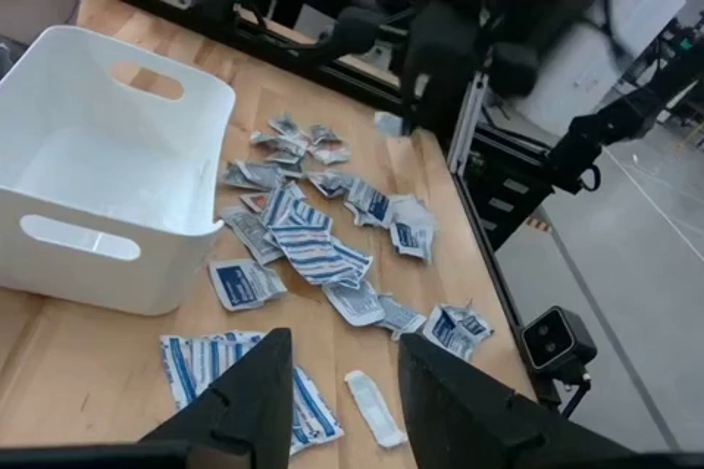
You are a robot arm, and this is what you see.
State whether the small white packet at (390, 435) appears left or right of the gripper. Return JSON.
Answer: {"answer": "right"}
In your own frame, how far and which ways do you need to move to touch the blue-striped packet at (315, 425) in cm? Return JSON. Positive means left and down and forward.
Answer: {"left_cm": 0.7, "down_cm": 13.4, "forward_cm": 14.4}
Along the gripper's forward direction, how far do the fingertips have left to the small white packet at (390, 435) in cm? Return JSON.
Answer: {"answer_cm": 15.8}
